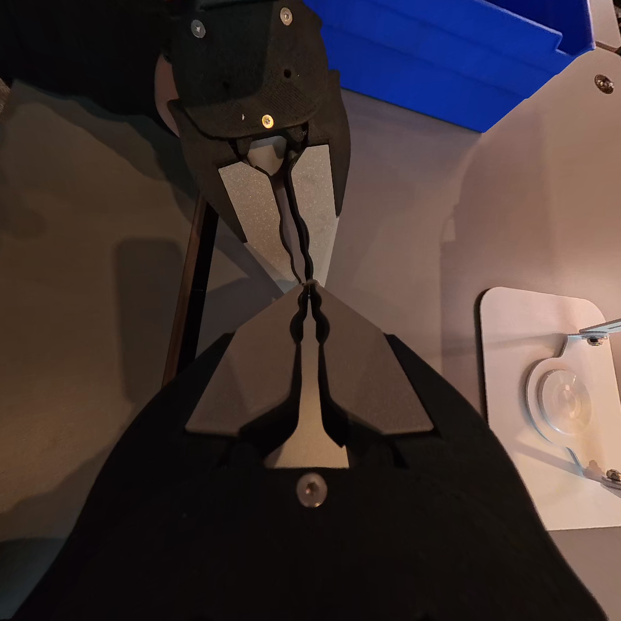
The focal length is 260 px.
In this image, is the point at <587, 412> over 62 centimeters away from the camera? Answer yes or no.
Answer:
no
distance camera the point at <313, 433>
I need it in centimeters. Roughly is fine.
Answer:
~21 centimeters
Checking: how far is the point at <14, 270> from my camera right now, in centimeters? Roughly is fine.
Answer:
~19 centimeters
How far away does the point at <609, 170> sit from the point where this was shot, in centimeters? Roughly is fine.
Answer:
~36 centimeters
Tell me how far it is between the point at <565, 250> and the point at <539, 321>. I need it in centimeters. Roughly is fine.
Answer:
~11 centimeters
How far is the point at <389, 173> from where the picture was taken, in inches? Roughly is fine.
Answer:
~11 inches
